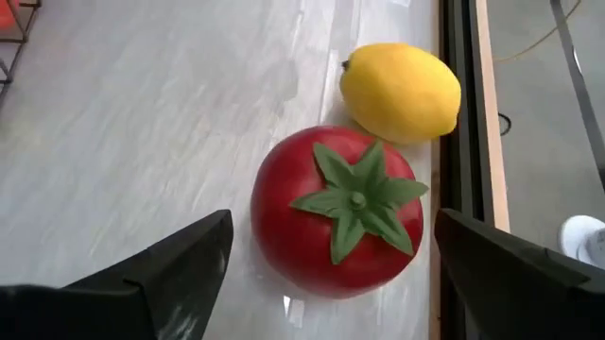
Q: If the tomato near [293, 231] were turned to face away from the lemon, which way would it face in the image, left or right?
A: left
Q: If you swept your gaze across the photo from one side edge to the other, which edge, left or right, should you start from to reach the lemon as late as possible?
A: left
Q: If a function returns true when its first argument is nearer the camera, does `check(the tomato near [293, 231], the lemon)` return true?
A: yes
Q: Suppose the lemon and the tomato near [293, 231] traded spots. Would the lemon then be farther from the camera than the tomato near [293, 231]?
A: no
